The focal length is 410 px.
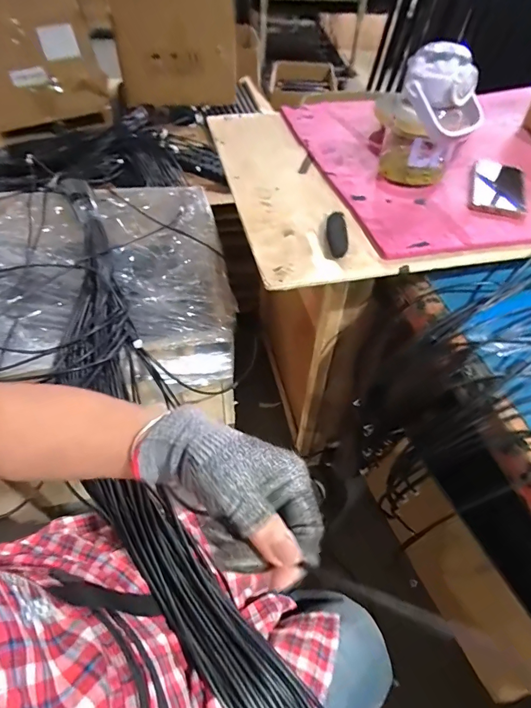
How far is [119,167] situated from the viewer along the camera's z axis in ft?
3.573

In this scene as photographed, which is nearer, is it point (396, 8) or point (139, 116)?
point (139, 116)

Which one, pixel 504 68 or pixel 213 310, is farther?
pixel 504 68

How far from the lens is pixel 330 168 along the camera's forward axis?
686 millimetres

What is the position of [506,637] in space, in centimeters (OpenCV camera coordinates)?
(41.6, 49.0, 70.0)

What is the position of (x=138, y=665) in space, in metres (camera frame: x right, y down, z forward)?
(-0.102, 0.249, 0.325)

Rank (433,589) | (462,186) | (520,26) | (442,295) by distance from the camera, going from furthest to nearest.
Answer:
1. (520,26)
2. (433,589)
3. (462,186)
4. (442,295)

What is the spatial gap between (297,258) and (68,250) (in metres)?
0.506

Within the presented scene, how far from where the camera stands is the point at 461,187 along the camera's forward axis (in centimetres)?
63.5

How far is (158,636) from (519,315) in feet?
1.799

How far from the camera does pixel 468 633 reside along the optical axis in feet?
2.449

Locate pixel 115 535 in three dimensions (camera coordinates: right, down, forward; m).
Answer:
(-0.174, 0.211, 0.472)

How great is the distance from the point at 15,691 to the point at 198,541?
11.81 inches

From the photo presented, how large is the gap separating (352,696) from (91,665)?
0.314m

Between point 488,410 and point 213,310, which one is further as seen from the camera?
point 213,310

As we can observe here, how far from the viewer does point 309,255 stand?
1.781 feet

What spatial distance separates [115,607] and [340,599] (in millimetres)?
270

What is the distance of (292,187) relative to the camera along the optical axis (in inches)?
25.86

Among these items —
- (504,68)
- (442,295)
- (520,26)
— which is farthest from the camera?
(504,68)

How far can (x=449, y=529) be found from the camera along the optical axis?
2.586ft

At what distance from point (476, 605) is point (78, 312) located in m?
0.871

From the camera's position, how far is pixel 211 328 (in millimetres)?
653

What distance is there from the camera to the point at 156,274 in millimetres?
791
